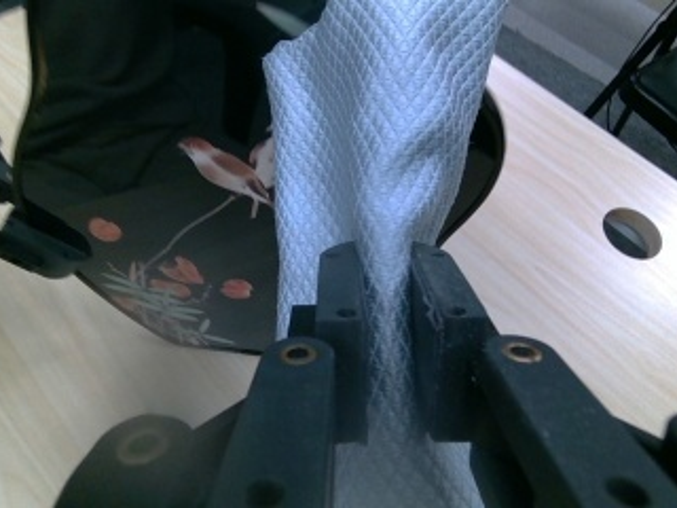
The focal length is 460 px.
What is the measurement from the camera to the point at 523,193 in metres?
0.387

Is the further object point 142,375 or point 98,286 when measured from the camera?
point 142,375

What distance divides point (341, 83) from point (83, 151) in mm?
121

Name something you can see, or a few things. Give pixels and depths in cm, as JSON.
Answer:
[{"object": "cloth", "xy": [379, 136], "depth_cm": 9.3}]

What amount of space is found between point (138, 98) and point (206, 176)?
0.036 metres

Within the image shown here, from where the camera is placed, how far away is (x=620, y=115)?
1.316m

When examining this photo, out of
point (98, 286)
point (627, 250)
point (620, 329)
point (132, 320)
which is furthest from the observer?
point (627, 250)

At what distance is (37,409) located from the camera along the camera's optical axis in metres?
0.278

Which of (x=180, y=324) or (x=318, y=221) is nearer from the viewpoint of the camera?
(x=318, y=221)

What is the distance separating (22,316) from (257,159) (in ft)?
0.782

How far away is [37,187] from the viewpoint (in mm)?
191

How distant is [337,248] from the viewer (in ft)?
0.317

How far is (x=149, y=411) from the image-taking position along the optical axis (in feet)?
0.928

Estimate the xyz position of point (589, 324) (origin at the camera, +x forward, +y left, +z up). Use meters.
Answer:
(0.335, -0.184, -0.052)

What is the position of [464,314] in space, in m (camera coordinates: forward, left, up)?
(0.074, -0.020, -0.010)

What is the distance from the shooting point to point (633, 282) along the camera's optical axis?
35.4 centimetres

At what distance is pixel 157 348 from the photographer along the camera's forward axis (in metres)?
0.301

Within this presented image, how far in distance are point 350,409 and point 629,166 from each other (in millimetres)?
436
